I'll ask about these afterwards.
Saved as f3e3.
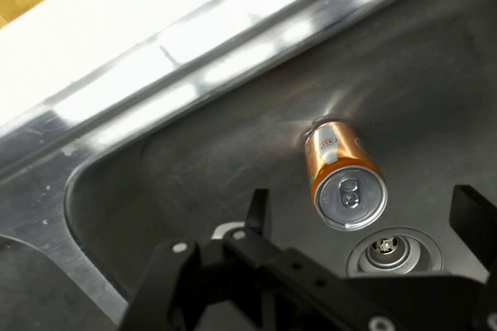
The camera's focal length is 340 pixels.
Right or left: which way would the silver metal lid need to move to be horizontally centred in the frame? left
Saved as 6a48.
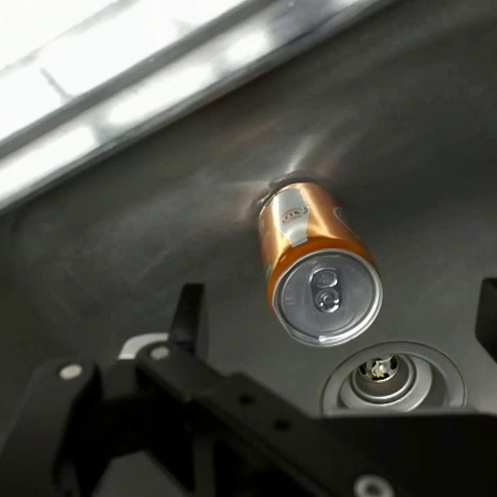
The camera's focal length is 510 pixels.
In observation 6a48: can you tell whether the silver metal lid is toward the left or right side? right
